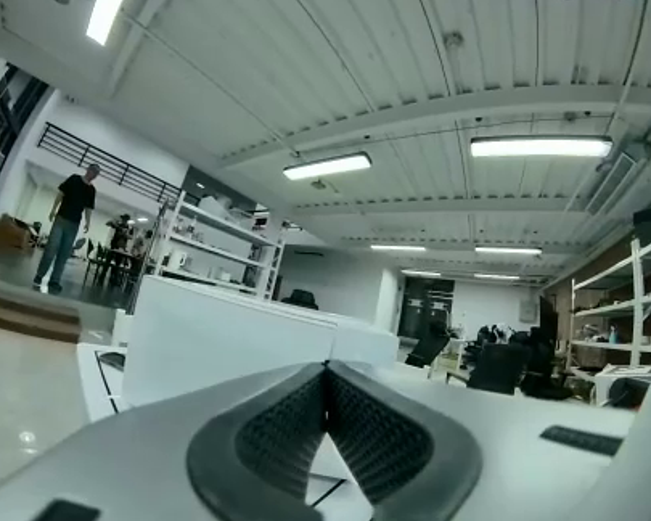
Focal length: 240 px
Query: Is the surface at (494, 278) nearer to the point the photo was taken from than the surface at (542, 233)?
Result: no
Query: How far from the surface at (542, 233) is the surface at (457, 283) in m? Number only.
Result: 1.89
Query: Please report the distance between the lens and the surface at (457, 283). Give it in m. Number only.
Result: 4.62
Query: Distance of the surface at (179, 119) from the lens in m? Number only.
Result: 2.43
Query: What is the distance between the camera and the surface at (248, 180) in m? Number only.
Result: 3.69
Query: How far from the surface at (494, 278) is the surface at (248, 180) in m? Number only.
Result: 4.95
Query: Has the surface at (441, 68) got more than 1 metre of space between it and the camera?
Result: yes
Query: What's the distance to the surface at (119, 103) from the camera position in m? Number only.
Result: 2.01
